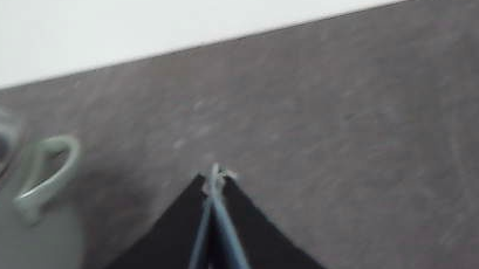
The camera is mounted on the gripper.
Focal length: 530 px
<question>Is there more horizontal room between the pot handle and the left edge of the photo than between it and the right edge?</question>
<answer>No</answer>
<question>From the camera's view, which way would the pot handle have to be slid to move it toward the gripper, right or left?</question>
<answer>Right</answer>
